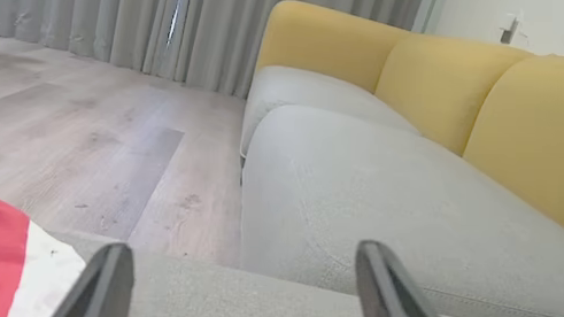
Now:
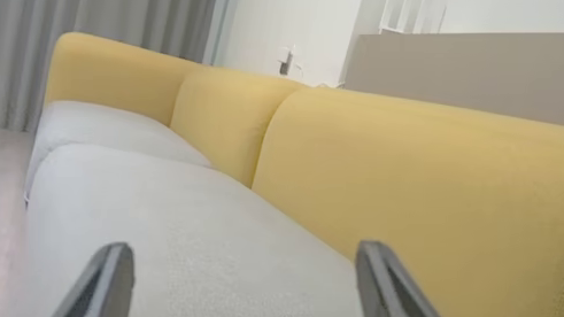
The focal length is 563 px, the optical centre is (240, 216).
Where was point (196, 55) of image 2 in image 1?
[407, 22]
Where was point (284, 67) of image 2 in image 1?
[506, 35]
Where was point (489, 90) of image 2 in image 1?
out of view
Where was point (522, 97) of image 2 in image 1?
out of view
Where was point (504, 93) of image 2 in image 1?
out of view
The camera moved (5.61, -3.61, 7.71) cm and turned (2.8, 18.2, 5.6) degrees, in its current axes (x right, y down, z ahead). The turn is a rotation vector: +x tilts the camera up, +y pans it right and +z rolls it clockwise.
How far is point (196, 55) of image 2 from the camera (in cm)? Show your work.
Match in image 1: (407, 22)
Lens distortion: small
Without the rotation = (407, 22) rotated by (-2.8, -18.2, -5.6) degrees = (205, 53)
Shift in x = 205 - 196 = 9 px, too small to triangulate
Depth by eye ~ 362.7 cm
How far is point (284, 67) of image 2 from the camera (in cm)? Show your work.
Match in image 1: (506, 35)
Lens distortion: small
Without the rotation = (506, 35) rotated by (-2.8, -18.2, -5.6) degrees = (293, 65)
Shift in x = 293 - 284 = 9 px, too small to triangulate
Depth by eye ~ 239.9 cm
